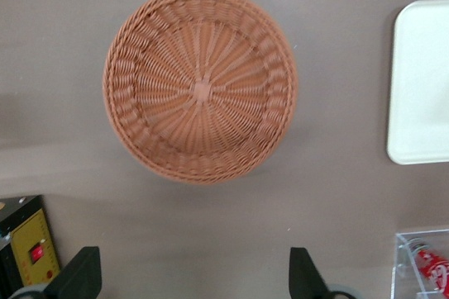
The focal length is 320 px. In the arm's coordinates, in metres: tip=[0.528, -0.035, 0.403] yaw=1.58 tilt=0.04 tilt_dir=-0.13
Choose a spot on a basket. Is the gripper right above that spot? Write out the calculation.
Basket: at (201, 81)
Spot straight below the gripper: (214, 132)
Gap right in the picture ≈ -0.019 m
Gap up in the picture ≈ 0.085 m
Picture right, in the arm's axes = (cos(yaw), sin(yaw)) = (cos(1.58), sin(1.58)) = (-0.009, 1.000)
Picture up, in the arm's axes = (-sin(yaw), cos(yaw)) = (-1.000, -0.009)
Move = gap right × picture right + gap up × picture up = -0.019 × (-0.009, 1.000) + 0.085 × (-1.000, -0.009) = (-0.085, -0.020) m
Target = tip + move = (0.528, -0.035) + (-0.085, -0.020) = (0.443, -0.055) m
Length of the move = √((-0.085)² + (-0.020)²) = 0.087 m
Lined up (within 0.02 m)? 0.087 ≥ 0.02, so no
